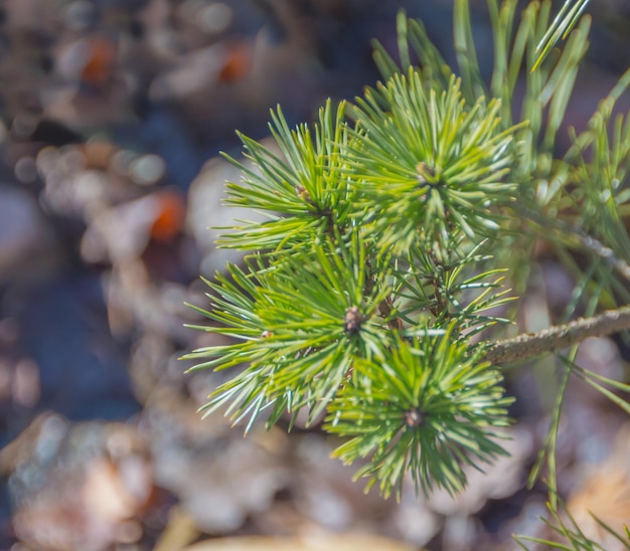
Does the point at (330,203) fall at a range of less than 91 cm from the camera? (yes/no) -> Yes.
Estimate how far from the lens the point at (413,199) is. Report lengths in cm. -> 40.1 cm.
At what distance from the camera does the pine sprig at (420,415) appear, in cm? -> 39.3 cm.
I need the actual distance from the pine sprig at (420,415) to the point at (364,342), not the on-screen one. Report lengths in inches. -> 1.4 in.
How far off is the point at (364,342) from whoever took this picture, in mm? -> 398 mm.
